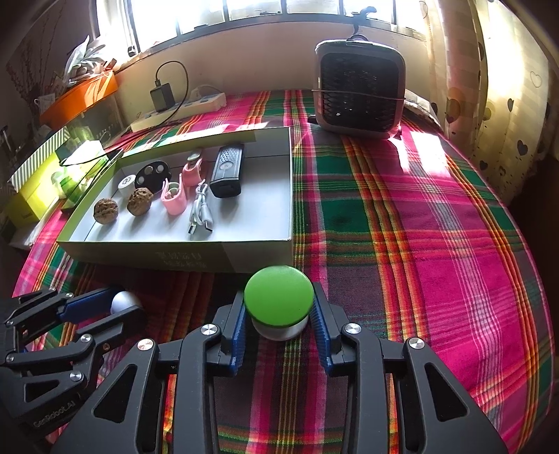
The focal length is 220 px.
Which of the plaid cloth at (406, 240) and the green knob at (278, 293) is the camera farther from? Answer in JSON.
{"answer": "plaid cloth"}
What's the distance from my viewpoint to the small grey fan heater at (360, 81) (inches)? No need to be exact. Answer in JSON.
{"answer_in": 8}
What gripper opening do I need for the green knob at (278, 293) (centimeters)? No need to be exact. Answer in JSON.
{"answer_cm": 3}
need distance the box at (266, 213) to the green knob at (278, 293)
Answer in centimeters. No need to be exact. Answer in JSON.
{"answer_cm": 9}
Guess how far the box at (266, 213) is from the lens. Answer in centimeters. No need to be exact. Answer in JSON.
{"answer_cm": 17}
